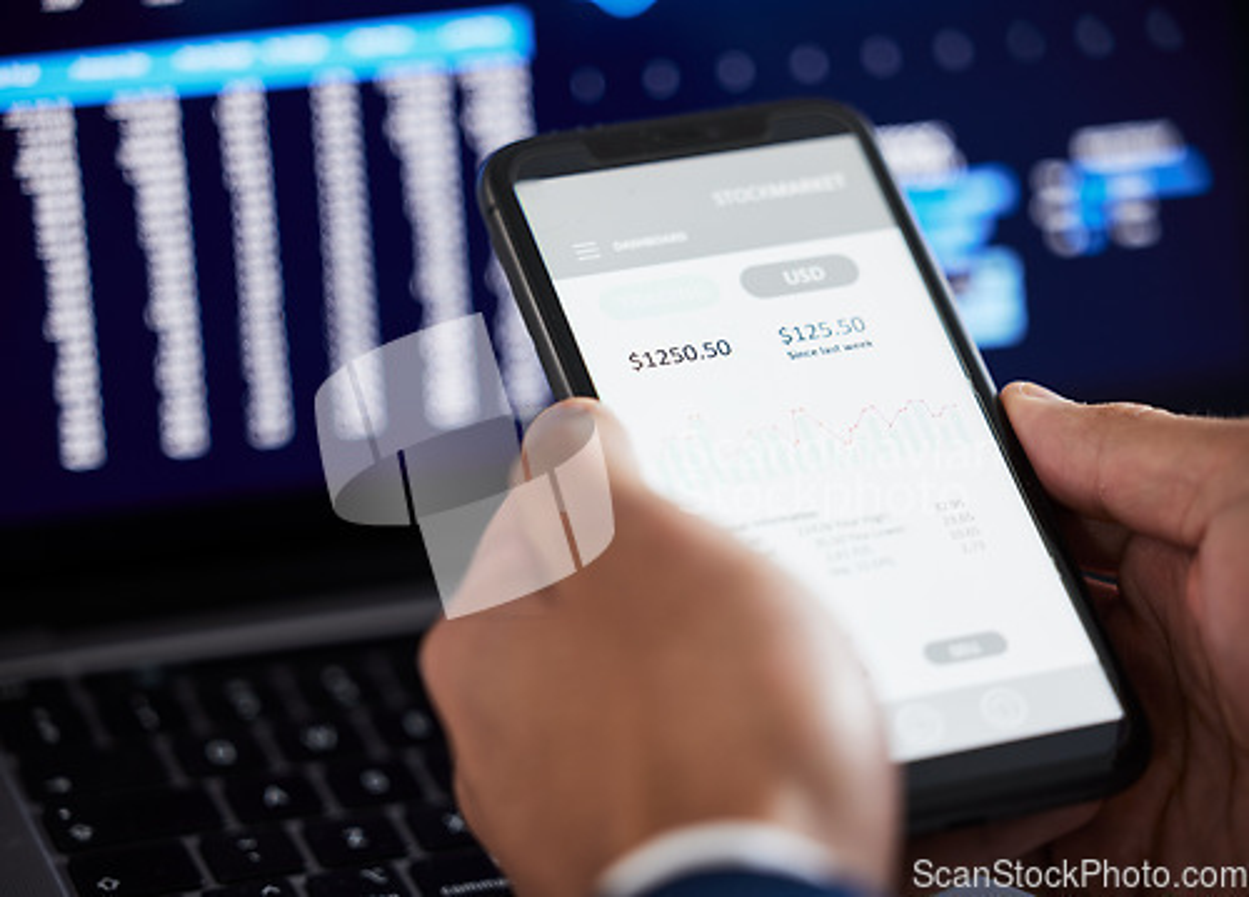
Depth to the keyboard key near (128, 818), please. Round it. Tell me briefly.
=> Roughly 0.43 m.
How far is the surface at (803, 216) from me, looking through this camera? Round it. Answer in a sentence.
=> It's about 0.42 m away.
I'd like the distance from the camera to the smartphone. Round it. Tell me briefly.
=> Maybe 0.40 m.
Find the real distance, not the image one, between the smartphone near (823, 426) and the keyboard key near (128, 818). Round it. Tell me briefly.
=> About 0.14 m apart.
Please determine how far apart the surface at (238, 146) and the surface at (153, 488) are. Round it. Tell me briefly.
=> Just about 0.08 m.
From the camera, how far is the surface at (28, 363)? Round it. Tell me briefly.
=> Close to 0.50 m.
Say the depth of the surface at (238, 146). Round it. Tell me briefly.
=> Roughly 0.50 m.
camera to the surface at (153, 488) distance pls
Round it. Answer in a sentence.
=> I'd estimate 0.51 m.
